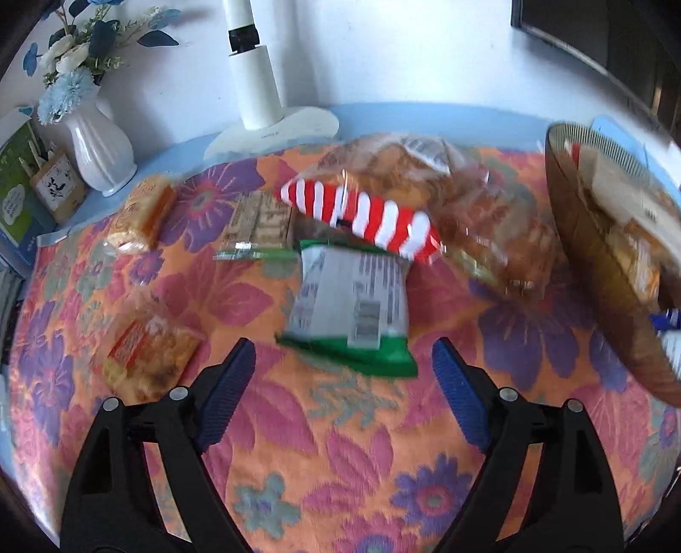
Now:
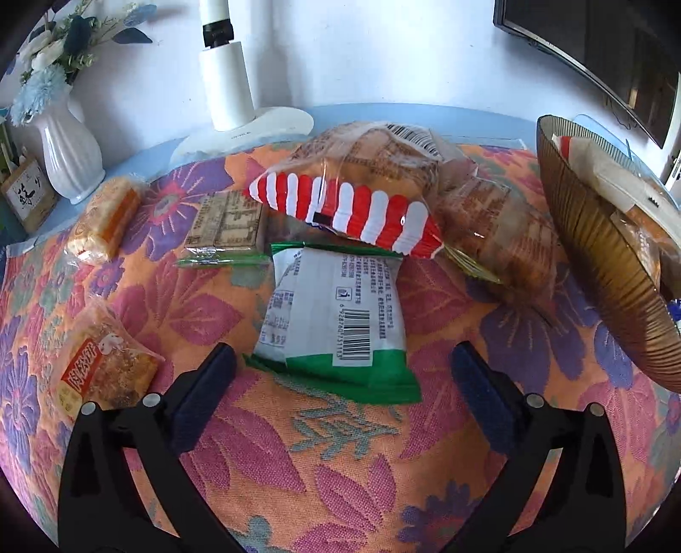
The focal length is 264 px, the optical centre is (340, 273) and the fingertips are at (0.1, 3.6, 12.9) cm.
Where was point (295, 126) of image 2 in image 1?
[321, 128]
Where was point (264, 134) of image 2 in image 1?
[293, 136]
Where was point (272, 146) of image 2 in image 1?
[300, 149]
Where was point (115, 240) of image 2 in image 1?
[153, 233]
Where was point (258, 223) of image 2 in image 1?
[289, 223]
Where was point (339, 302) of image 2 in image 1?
[355, 294]
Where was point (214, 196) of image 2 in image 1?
[248, 196]
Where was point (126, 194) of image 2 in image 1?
[164, 191]
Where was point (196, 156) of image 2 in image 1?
[228, 156]
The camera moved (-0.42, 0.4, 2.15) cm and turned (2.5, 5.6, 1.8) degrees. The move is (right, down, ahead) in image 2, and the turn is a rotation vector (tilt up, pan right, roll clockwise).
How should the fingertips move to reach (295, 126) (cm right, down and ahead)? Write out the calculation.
Match in image 1: (321, 128)
Lens distortion: too large to triangulate
Depth by eye ≈ 23.2 cm
Right of the camera ≈ -4.5 cm
Down from the camera ≈ -14.7 cm
Offset = (right, down, depth) − fingertips = (-4.5, -14.7, 23.2) − (0.1, 3.6, 12.9) = (-4.6, -18.3, 10.3) cm
Between the fingers? no
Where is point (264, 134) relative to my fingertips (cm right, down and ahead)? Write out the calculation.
Match in image 1: (293, 136)
Lens distortion: too large to triangulate
Depth by eye ≈ 22.4 cm
Right of the camera ≈ -7.3 cm
Down from the camera ≈ -13.6 cm
Offset = (right, down, depth) − fingertips = (-7.3, -13.6, 22.4) − (0.1, 3.6, 12.9) = (-7.4, -17.2, 9.5) cm
Between the fingers? no
